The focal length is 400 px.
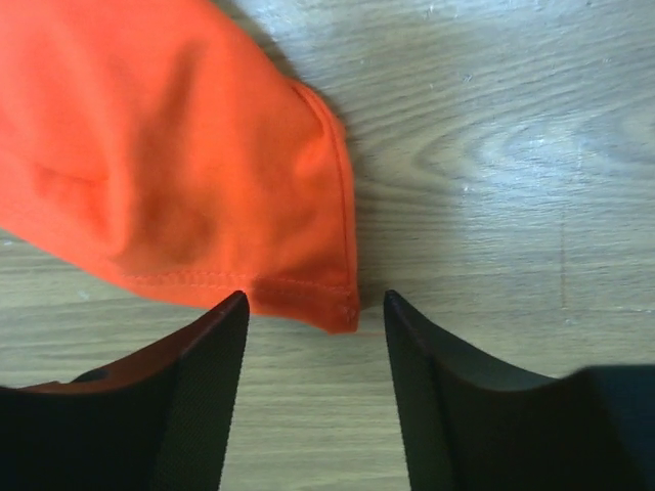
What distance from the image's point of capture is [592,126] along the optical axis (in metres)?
0.117

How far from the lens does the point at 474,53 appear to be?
0.372ft

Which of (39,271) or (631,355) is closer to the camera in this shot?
(631,355)

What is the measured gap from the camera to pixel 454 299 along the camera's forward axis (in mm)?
148

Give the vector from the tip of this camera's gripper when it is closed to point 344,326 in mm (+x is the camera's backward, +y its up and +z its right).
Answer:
(-7, -11, 12)

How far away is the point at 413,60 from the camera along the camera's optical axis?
0.382 ft

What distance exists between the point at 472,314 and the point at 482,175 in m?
0.053

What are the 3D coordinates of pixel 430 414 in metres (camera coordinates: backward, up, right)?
(-0.082, -0.034, 0.021)

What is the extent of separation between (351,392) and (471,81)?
13.1cm

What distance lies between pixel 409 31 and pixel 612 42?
54 mm

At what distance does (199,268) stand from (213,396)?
0.063 m

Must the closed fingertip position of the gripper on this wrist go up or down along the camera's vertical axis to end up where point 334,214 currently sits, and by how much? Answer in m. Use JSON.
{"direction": "up", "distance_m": 0.031}

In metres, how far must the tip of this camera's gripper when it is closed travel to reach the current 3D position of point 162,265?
0.061

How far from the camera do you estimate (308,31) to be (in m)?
0.117

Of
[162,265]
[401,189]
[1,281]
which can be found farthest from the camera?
[1,281]

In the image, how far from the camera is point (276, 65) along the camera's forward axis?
0.123 metres

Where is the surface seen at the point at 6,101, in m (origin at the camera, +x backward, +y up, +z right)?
(-0.132, 0.049, -0.108)

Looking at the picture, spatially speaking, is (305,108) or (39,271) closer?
(305,108)

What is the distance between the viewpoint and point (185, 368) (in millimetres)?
86

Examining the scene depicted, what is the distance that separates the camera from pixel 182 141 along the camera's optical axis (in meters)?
0.130

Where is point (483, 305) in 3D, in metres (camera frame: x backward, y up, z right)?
(-0.147, -0.021, 0.056)

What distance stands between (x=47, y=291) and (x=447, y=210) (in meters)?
0.174

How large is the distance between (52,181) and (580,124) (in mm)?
178

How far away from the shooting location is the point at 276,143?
0.128m

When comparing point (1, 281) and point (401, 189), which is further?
point (1, 281)

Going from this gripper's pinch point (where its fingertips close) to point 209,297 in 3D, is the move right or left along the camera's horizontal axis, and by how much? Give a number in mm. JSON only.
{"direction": "left", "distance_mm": 42}

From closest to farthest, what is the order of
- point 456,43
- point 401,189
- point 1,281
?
point 456,43 → point 401,189 → point 1,281
